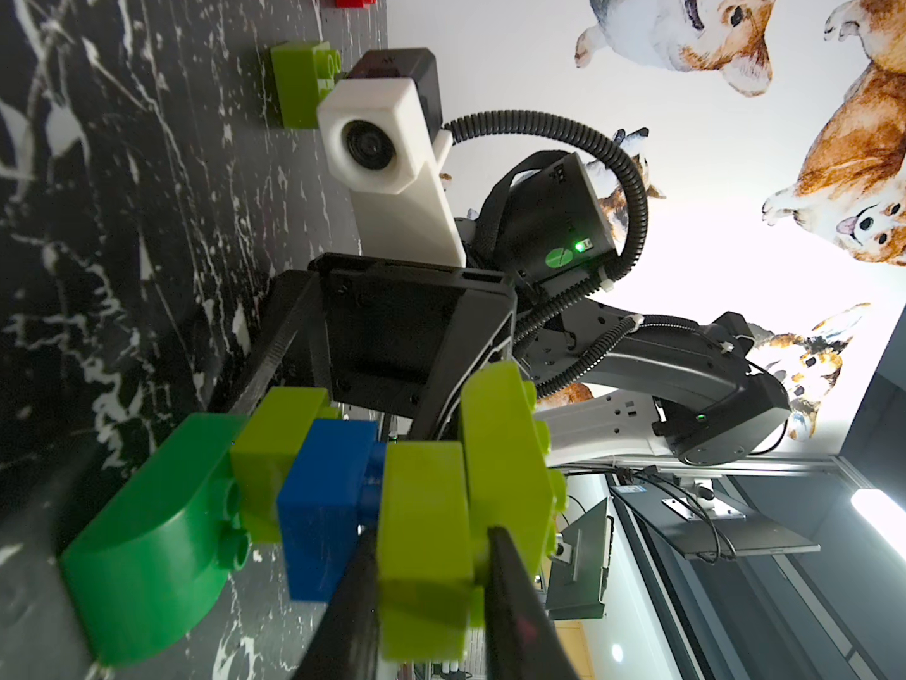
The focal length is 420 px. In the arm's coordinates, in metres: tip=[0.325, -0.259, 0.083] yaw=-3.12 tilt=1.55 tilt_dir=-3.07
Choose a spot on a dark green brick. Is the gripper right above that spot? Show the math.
Dark green brick: at (146, 539)
Spot straight below the gripper: (430, 545)
Error right in the picture ≈ -0.005 m
Error up in the picture ≈ 0.007 m
Picture right, in the arm's axes = (cos(yaw), sin(yaw)) = (cos(-3.12), sin(-3.12)) = (-1.000, -0.022)
Picture up, in the arm's axes = (-sin(yaw), cos(yaw)) = (0.022, -1.000)
Move = error right × picture right + error up × picture up = -0.005 × (-1.000, -0.022) + 0.007 × (0.022, -1.000) = (0.005, -0.007) m
Target = tip + move = (0.325, -0.259) + (0.005, -0.007) = (0.330, -0.266) m
Distance to move = √(0.005² + (-0.007)²) = 0.009 m
Lined up (within 0.02 m)? 0.009 < 0.02, so yes
